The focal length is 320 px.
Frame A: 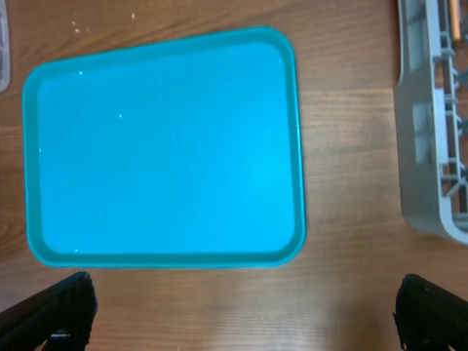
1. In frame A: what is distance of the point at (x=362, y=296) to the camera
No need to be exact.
about 373 mm
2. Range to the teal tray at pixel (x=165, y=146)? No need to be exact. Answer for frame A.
about 442 mm
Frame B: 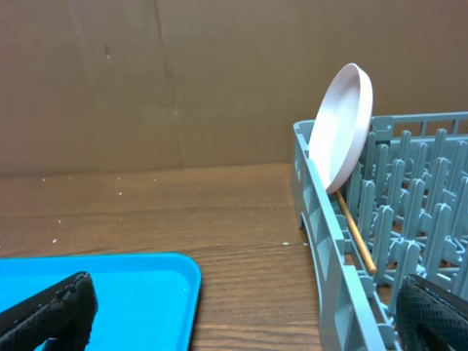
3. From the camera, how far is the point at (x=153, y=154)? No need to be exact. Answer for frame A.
about 446 mm
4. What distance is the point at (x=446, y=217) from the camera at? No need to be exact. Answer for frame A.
about 265 mm
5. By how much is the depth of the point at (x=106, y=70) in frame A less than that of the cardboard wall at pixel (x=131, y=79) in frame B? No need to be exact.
109 mm
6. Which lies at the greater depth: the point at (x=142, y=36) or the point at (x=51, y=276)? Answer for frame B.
the point at (x=142, y=36)
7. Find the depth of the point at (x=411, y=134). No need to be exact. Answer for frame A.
about 321 mm
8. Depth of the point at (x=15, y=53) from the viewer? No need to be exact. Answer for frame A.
about 515 mm
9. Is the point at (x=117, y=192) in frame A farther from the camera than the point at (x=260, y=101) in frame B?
nope
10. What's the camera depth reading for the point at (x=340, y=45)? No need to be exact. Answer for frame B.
about 533 mm
